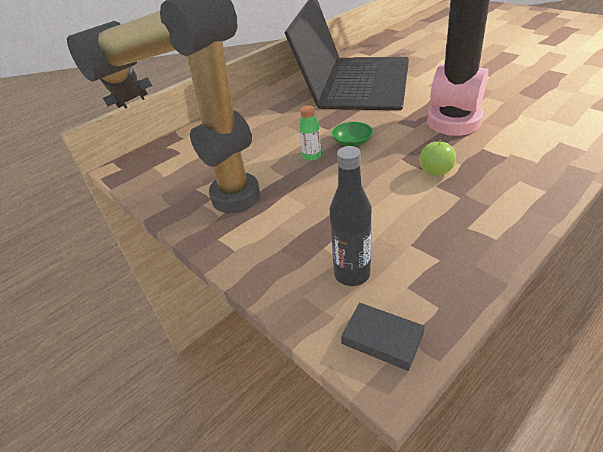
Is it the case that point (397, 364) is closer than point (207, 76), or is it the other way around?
point (397, 364)

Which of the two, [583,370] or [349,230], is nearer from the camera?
[349,230]

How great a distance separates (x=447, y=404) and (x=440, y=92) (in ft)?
3.032

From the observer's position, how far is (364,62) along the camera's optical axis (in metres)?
1.320

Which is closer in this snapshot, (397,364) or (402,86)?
(397,364)

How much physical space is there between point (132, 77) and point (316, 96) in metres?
0.475

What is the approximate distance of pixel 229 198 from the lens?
832 millimetres

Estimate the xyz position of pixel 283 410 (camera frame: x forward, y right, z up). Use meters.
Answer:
(1.345, -0.058, -0.577)

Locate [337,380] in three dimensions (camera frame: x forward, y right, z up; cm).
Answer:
(56.9, 4.7, -20.4)

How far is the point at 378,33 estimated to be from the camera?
1.534 metres

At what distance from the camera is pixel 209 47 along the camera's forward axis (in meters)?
0.646

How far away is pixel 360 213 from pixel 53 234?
6.564ft

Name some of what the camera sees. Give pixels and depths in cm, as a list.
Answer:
- bottle (310, 133): 92.2 cm
- box (383, 336): 58.8 cm
- bowl (352, 133): 102.5 cm

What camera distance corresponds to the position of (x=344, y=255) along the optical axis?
642mm

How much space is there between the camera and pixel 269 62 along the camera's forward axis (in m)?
1.261

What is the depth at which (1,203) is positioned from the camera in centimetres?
235.9

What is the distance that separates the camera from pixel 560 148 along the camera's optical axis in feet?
2.977

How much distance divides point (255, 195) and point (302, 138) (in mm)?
182
